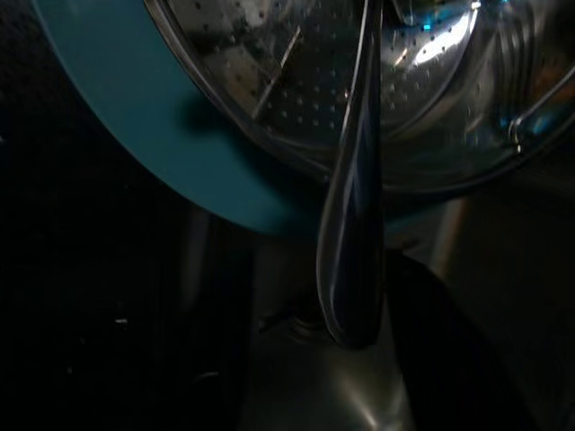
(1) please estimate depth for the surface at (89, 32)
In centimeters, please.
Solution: About 11.0 centimetres.
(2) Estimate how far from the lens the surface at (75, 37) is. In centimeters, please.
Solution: Around 10.9 centimetres.
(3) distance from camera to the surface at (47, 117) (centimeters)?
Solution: The surface at (47, 117) sits about 12.9 centimetres away.
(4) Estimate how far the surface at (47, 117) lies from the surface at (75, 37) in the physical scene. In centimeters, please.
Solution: Around 3.6 centimetres, point to point.
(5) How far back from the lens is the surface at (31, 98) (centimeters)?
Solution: Somewhere near 12.7 centimetres.
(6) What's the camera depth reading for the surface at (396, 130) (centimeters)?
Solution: It's about 16.9 centimetres away.
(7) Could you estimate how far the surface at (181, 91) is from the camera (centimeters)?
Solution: Approximately 12.3 centimetres.
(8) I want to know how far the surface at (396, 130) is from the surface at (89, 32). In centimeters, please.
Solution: Estimated: 12.8 centimetres.
